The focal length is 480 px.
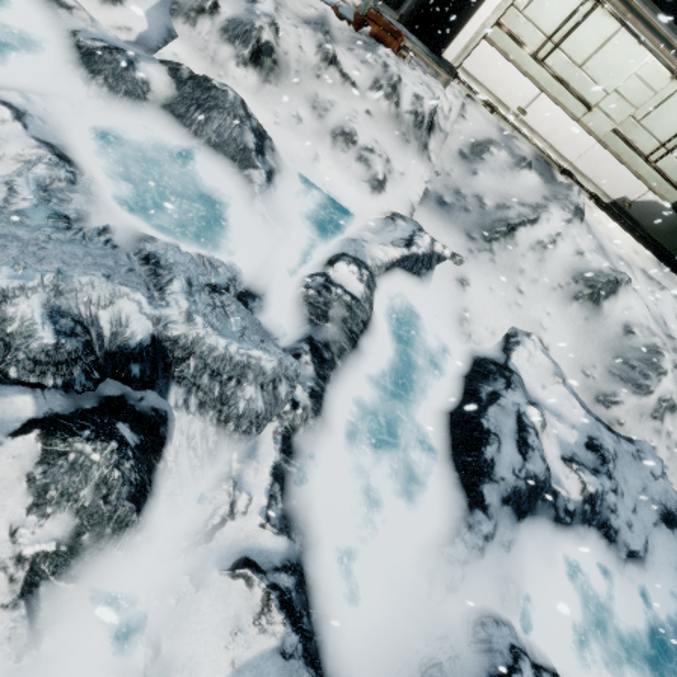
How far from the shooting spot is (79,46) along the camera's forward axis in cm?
590

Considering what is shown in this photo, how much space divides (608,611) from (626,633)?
1.31 ft

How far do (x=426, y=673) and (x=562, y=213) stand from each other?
28.3ft

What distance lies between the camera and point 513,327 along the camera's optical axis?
341 inches

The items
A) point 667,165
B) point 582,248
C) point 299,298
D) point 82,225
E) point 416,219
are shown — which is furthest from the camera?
point 667,165

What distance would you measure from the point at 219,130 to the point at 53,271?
3592 millimetres

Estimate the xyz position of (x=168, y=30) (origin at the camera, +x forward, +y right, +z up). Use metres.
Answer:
(7.06, -2.65, 4.78)

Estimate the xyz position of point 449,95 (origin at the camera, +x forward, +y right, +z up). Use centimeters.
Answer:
(1086, 248, 553)

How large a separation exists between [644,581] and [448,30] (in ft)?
36.4

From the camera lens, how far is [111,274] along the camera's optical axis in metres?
4.24

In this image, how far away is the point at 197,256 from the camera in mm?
5375

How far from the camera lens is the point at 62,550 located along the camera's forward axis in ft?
10.9

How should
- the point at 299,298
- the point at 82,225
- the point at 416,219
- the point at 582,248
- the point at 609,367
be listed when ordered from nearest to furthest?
1. the point at 82,225
2. the point at 299,298
3. the point at 416,219
4. the point at 609,367
5. the point at 582,248

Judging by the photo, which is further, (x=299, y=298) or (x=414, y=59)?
(x=414, y=59)

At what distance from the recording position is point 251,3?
25.0ft

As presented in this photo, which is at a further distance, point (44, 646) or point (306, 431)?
point (306, 431)

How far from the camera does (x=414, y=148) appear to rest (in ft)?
30.0

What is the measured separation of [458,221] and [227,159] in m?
4.52

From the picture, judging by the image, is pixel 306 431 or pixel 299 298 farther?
pixel 299 298

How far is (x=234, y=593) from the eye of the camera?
393 centimetres

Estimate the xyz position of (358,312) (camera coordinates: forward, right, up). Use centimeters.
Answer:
(632, 24, 36)

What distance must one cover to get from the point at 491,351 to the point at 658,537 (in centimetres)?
376

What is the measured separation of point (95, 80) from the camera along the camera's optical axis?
5.80 metres
